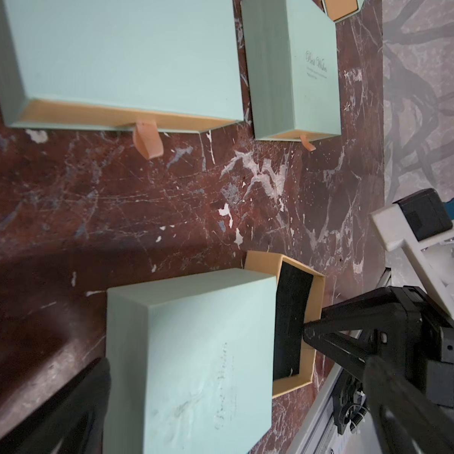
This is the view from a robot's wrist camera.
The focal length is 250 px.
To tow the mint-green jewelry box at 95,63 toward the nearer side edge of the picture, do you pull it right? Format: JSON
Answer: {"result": "no"}
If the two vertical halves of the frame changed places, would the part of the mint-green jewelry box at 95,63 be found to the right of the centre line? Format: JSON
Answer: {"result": "yes"}
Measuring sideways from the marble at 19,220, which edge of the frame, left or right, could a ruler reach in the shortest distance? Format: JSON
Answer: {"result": "left"}
